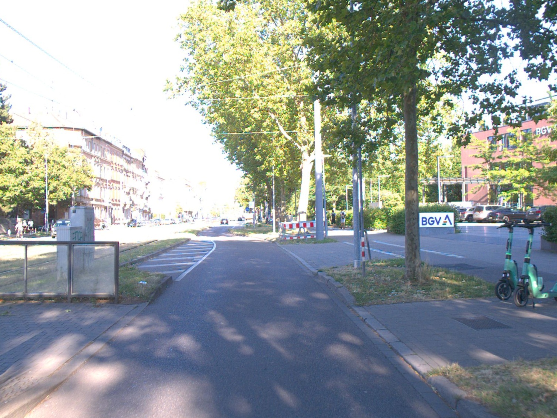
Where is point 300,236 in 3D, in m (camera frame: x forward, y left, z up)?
(34.33, -1.24, -1.54)

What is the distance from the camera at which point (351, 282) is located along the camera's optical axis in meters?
11.6

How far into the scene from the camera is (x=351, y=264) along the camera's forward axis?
16.5m

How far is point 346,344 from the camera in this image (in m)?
6.78

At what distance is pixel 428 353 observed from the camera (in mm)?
6371

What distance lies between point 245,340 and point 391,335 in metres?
1.78

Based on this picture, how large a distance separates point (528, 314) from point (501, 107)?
620 cm

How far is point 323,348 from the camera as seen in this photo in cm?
655

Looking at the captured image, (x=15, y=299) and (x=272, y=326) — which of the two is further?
(x=15, y=299)

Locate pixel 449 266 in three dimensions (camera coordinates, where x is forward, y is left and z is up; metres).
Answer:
(14.82, -4.24, -1.36)

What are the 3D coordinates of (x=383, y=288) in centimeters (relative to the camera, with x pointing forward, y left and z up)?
(1056, -185, -133)

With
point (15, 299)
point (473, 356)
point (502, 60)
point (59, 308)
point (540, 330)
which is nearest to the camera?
point (473, 356)

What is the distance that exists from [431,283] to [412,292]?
1.29 metres

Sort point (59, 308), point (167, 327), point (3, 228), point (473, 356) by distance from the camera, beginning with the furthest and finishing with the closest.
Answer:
point (3, 228) → point (59, 308) → point (167, 327) → point (473, 356)

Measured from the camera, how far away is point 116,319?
26.7 feet

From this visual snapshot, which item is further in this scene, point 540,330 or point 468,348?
point 540,330

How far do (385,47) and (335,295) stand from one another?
14.0 ft

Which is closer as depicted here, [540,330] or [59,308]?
[540,330]

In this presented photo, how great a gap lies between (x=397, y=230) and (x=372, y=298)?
1146 inches

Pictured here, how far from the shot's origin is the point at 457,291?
10.2 metres

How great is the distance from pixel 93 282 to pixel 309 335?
6.05m

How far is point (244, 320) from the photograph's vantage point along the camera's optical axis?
826 cm

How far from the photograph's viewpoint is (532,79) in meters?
12.2
